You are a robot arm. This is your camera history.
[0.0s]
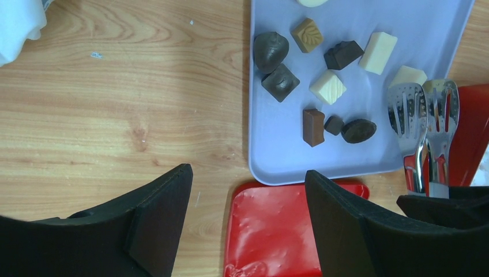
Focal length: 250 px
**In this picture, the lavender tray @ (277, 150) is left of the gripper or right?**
Right.

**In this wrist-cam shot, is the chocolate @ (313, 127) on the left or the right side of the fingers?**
Right.

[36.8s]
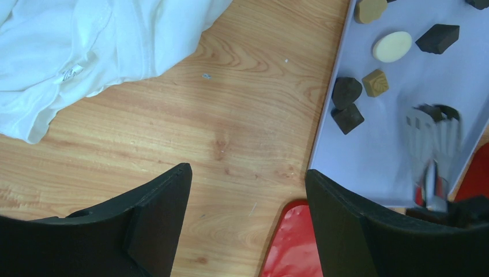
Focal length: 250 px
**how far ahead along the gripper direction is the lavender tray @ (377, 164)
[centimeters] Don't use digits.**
Ten centimetres.

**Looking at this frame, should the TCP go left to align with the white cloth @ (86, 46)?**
Yes.

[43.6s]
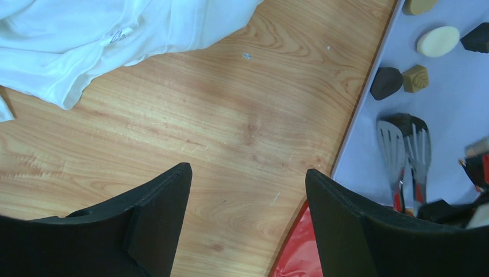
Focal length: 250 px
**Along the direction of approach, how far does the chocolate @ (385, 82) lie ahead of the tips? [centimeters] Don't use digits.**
Twelve centimetres.

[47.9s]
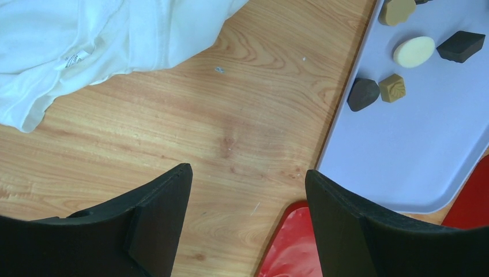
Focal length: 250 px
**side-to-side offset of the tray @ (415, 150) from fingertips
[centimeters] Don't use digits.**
Twenty-one centimetres to the right.

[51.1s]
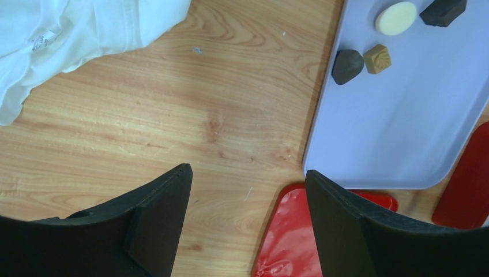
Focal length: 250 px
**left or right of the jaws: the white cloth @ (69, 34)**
Left.

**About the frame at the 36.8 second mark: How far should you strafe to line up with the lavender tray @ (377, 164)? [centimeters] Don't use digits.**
Seventeen centimetres to the right.

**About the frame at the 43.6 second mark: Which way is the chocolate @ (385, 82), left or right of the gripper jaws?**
Right.

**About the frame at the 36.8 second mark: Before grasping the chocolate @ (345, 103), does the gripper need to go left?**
No.

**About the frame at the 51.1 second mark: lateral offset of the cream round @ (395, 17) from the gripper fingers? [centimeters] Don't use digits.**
Fourteen centimetres to the right.

